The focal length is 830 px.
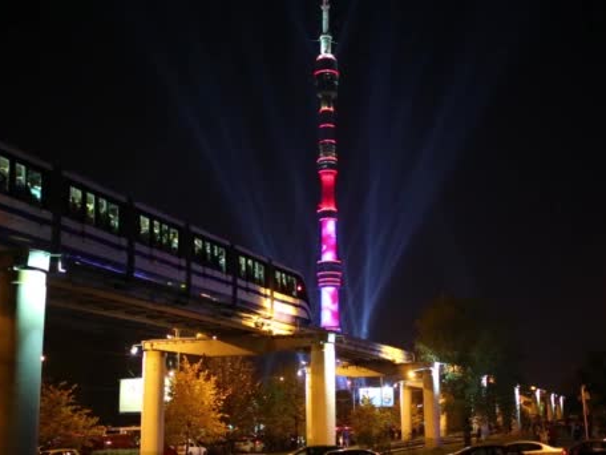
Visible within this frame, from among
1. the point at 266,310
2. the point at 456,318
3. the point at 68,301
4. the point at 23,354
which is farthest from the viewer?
the point at 456,318

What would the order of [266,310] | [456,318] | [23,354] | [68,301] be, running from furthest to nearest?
[456,318], [266,310], [68,301], [23,354]

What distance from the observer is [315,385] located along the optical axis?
60.1m

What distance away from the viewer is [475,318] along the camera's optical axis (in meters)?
73.0

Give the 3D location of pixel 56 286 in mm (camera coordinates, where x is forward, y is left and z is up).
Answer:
(34807, 10195, -2448)

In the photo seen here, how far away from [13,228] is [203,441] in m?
36.2

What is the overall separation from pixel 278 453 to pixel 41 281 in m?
50.6

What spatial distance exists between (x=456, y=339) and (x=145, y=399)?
29.3m

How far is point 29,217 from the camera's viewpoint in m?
31.6

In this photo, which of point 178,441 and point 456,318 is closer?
point 178,441

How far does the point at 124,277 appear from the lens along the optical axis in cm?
3743

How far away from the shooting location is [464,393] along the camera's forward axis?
69701mm

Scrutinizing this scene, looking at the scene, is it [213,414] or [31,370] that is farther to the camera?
[213,414]

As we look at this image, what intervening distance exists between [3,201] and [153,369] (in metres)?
27.7

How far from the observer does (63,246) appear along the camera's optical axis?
110 feet

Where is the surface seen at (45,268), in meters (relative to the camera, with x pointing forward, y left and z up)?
(30.86, 9.43, -1.49)

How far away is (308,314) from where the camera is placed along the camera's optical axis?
204 feet

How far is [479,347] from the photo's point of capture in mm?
69852

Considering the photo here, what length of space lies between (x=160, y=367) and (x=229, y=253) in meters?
12.0

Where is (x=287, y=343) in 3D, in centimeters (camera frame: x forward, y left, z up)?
(6037, 110, -841)

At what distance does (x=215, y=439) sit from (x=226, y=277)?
20820 millimetres

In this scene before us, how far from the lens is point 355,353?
244ft
